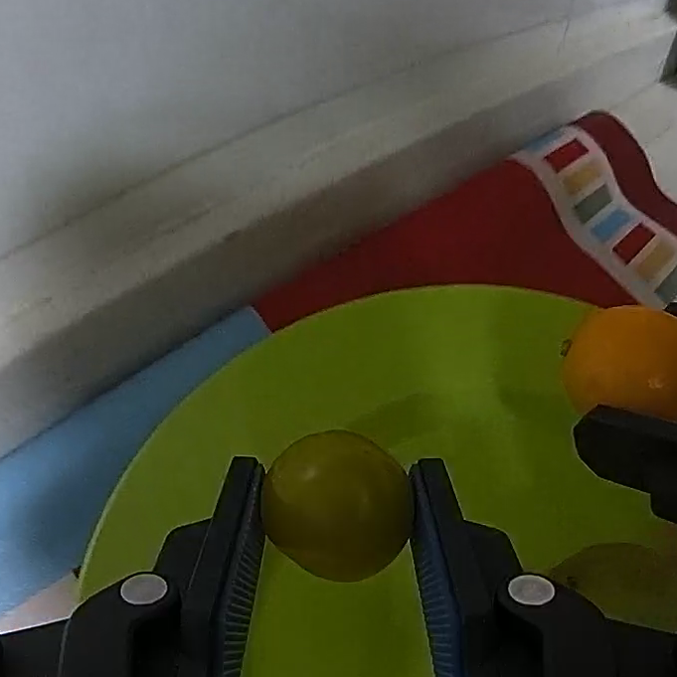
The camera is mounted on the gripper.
To centre the green fruit at 627,581 in the frame, would a right or left pan of the camera help?
right
After the big yellow-green fruit at 334,499 and the green fruit at 627,581 trade places, the big yellow-green fruit at 334,499 ends up on which side of where it started in the image, right or left?
right
Would pulling the orange at 627,356 toward the big yellow-green fruit at 334,499 mean dragging it to the right in the image?
no
